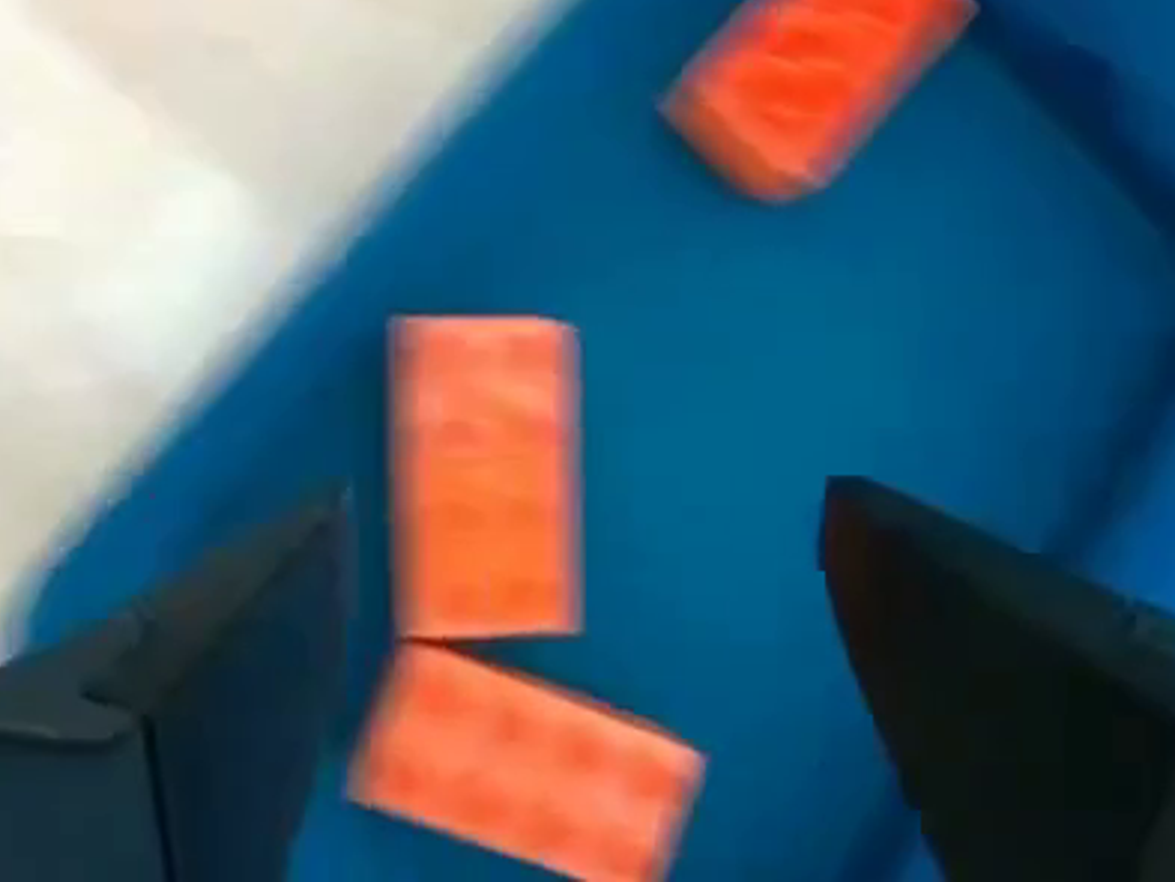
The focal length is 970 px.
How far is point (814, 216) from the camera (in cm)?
23.5
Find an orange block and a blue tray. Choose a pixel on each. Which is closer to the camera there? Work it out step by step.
Orange block: pixel (500, 760), depth: about 18.4 cm
Blue tray: pixel (1083, 327), depth: about 24.6 cm
Comparison: 18.4 < 24.6
Answer: orange block
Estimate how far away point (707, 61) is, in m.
0.232
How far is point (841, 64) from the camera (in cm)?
21.5
